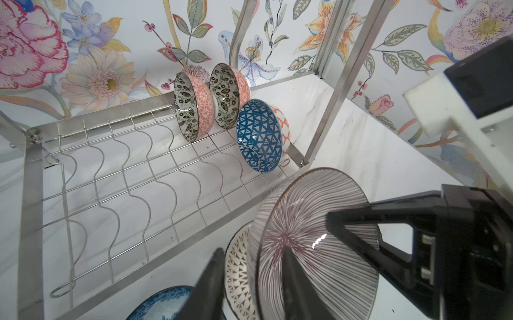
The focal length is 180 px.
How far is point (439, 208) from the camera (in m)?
0.102
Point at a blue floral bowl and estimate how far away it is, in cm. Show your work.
Location: (259, 130)
Edges: (254, 99), (263, 172)
Span in pixels = √((263 - 254)² + (172 - 99)²) = 74 px
Physical span ≈ 11.4 cm
Distance = focal length × physical span / span in pixels = 180 × 11.4 / 74 = 27.7 cm
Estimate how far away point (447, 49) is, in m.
0.406
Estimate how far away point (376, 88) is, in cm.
55.8
